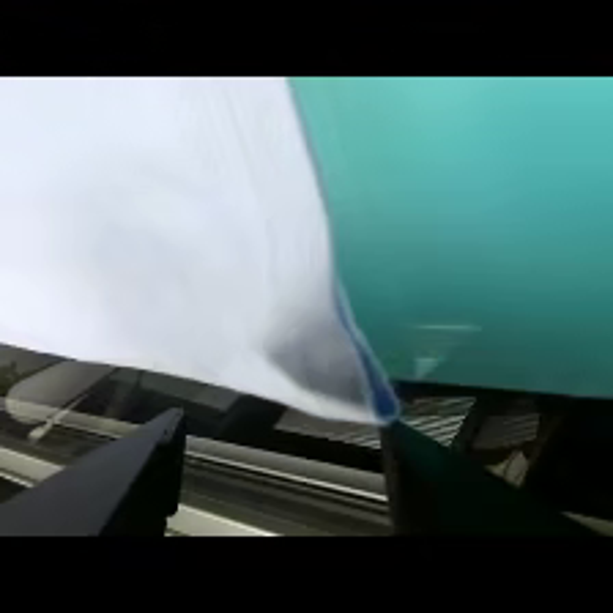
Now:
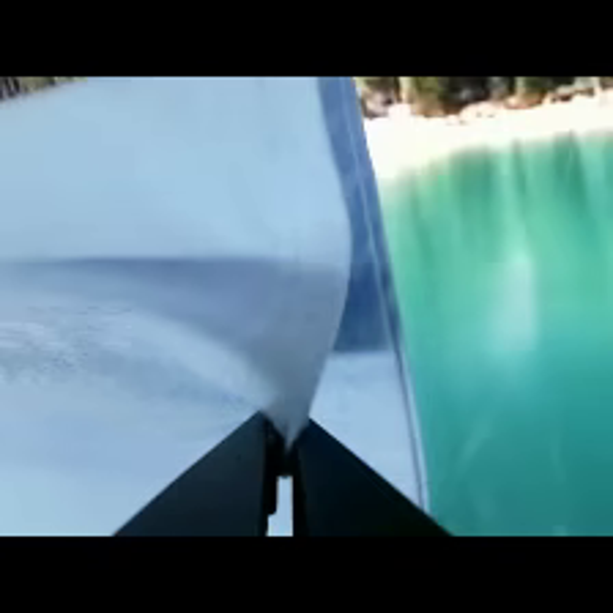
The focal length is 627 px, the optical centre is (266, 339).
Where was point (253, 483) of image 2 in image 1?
on the gripper
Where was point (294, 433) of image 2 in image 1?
on the gripper
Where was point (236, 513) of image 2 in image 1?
on the gripper
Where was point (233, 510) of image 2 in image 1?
on the gripper
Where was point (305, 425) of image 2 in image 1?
on the gripper
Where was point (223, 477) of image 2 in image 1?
on the gripper
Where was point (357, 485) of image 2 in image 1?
on the gripper
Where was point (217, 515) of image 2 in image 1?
on the gripper
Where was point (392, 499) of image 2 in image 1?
on the gripper
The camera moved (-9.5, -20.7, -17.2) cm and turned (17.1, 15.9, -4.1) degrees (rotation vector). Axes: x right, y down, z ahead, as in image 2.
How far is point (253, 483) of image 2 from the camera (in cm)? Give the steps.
In image 1: it moves with the camera, so can't triangulate
Estimated depth: about 11.8 cm
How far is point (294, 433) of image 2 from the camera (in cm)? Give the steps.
In image 1: it moves with the camera, so can't triangulate
Estimated depth: about 14.7 cm
